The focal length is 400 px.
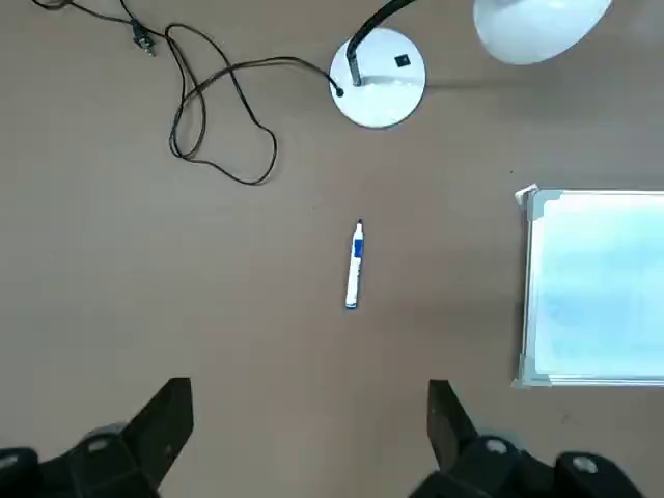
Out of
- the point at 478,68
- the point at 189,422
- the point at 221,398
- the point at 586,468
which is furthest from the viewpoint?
the point at 221,398

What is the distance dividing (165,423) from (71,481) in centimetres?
3.3

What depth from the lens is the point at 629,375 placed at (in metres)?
0.604

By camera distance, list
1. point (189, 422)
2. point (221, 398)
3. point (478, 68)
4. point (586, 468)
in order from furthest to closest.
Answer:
point (221, 398), point (478, 68), point (189, 422), point (586, 468)

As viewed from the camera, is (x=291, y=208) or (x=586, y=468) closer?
(x=586, y=468)

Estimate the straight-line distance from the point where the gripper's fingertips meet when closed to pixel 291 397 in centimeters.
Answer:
51.6

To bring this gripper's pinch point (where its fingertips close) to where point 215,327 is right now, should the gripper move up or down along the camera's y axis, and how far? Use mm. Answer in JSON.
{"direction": "down", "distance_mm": 64}

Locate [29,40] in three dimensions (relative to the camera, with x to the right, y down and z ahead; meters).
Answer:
(-0.464, -0.327, 0.611)

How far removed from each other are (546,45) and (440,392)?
0.344 m

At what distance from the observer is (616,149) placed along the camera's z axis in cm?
59.2

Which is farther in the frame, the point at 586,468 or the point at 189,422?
the point at 189,422

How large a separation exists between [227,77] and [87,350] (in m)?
0.486

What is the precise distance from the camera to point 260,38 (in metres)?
0.599

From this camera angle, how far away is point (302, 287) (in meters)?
0.625

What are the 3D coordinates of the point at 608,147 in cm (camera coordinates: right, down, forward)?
(40.8, -15.9, 59.2)

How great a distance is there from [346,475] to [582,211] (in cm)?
54.7

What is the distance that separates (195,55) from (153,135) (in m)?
0.137

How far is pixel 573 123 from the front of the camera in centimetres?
59.1

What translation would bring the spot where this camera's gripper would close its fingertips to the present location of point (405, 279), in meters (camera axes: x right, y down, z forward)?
(0.118, -0.013, 0.462)

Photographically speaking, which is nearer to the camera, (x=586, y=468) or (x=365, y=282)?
(x=586, y=468)

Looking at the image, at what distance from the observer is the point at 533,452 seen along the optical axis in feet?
2.064

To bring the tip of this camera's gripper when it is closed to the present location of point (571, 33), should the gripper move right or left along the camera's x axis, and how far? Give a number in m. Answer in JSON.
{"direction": "right", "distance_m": 0.205}

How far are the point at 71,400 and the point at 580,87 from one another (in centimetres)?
93.1

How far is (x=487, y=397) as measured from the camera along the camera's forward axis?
626mm

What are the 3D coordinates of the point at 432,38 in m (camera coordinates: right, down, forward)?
(0.145, -0.318, 0.589)

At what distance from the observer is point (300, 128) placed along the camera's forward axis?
60.7 centimetres

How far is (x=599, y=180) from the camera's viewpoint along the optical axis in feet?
1.956
